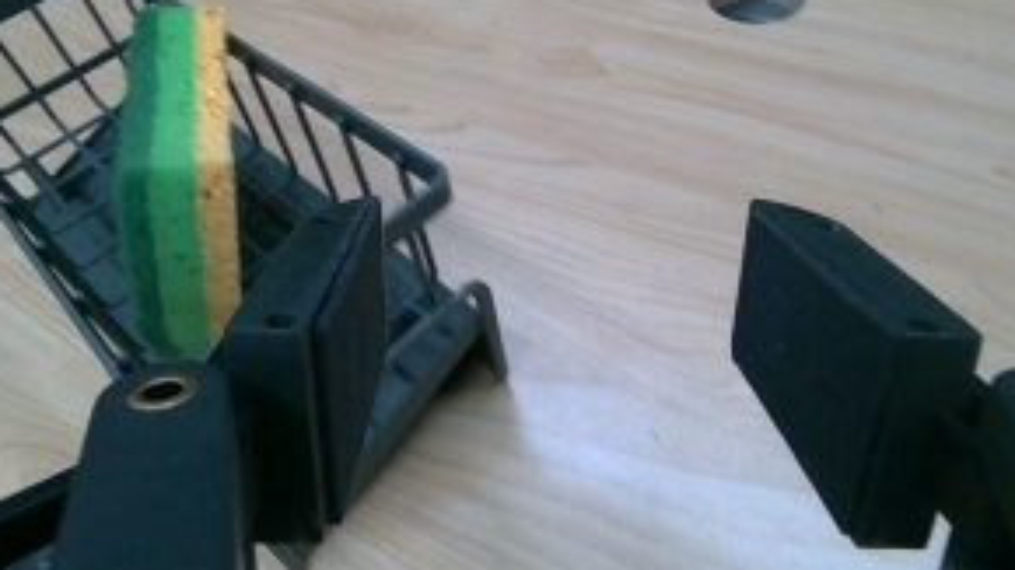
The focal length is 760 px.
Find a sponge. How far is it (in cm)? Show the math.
Pixel: (173, 162)
Edges: (115, 186), (231, 181)
Span in pixels = √((231 - 115)² + (186 - 181)²) = 116 px
Actual span ≈ 2.7 cm
Depth = focal length × actual span / span in pixels = 760 × 2.7 / 116 = 17.7 cm
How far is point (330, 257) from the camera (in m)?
0.09
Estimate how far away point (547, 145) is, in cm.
34.8
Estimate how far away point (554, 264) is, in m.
0.30
